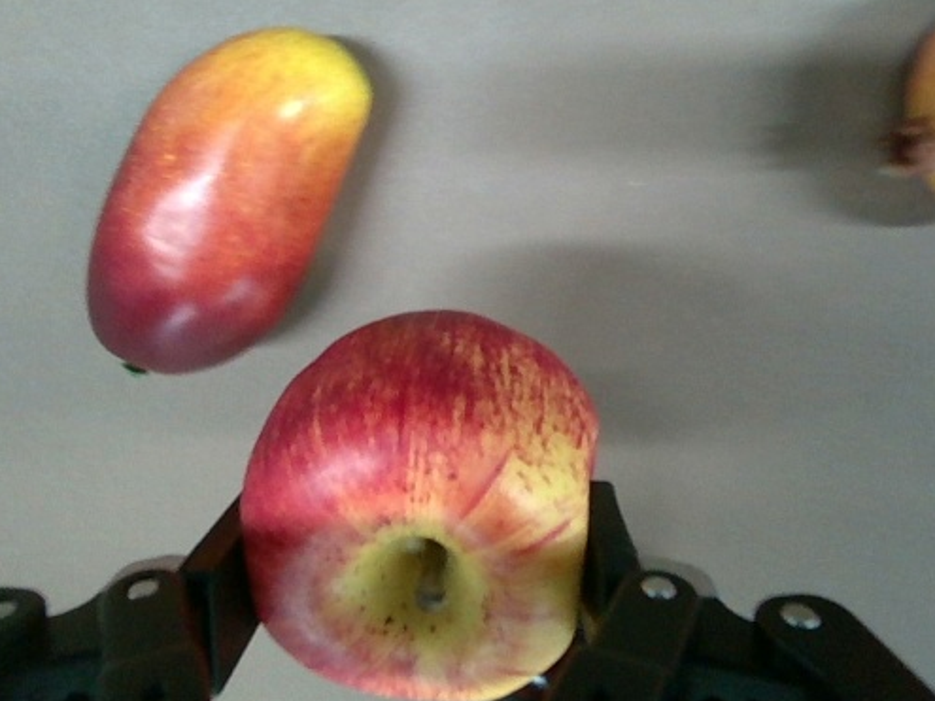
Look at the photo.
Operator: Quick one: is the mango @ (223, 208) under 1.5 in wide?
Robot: no
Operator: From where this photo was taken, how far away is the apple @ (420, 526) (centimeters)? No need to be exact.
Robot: Roughly 12 cm.
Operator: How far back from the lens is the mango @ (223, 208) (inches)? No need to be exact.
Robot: Around 8 in.
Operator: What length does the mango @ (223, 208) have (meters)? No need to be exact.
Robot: Best guess, 0.11 m.
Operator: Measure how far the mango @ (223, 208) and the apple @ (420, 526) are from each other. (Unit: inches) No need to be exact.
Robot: Best guess: 5 in.
